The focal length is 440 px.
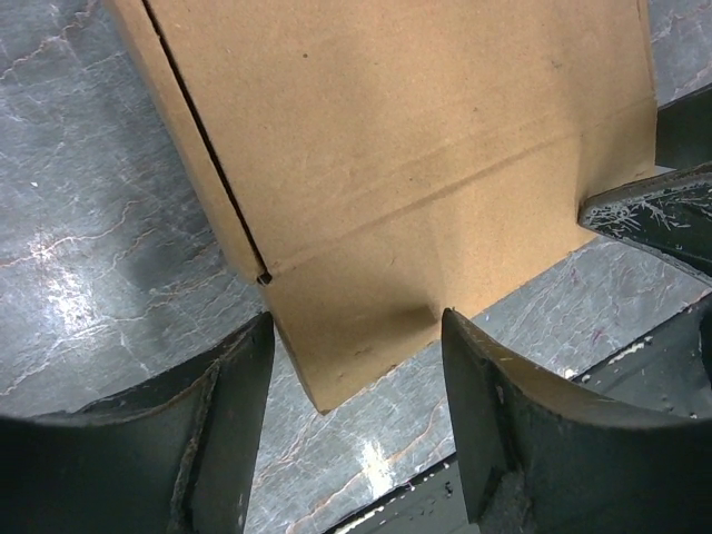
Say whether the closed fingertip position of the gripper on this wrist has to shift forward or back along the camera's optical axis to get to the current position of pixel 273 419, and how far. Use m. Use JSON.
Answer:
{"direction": "forward", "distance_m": 0.036}

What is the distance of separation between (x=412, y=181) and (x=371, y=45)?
1.64 inches

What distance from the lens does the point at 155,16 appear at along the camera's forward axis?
0.102 meters

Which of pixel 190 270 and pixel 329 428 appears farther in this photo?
pixel 329 428

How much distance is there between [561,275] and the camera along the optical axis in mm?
245

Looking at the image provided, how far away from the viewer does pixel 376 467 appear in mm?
210

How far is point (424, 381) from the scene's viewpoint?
0.215 metres

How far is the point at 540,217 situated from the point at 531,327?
94 mm

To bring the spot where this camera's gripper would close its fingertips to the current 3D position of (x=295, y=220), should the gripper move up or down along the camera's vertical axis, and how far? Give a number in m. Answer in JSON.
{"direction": "up", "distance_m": 0.033}

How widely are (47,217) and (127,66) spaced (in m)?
0.057

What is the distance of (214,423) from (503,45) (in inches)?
5.65

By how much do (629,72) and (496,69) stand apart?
0.221 ft

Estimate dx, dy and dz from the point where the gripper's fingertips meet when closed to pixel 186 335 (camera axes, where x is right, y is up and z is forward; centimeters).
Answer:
(-6.5, -0.6, 1.6)

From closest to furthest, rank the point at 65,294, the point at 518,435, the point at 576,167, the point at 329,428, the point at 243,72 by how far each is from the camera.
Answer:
the point at 518,435 < the point at 243,72 < the point at 65,294 < the point at 576,167 < the point at 329,428

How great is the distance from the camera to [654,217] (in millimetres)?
156

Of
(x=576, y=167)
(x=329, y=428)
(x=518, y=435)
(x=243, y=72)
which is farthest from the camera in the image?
(x=329, y=428)

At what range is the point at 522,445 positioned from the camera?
0.074 m

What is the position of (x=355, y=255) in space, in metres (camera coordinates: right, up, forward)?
(-0.002, 0.004, 0.134)

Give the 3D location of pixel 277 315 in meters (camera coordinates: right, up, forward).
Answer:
(-0.025, -0.014, 0.127)

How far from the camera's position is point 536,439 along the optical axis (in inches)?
2.66

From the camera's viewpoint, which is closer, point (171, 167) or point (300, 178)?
point (300, 178)

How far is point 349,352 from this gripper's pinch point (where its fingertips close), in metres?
0.012

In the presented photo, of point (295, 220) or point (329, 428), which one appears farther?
point (329, 428)

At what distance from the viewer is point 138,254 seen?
155mm

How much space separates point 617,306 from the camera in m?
0.269

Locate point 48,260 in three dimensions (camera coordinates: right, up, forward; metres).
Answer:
(-0.105, 0.002, 0.144)

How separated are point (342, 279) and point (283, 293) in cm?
1.9
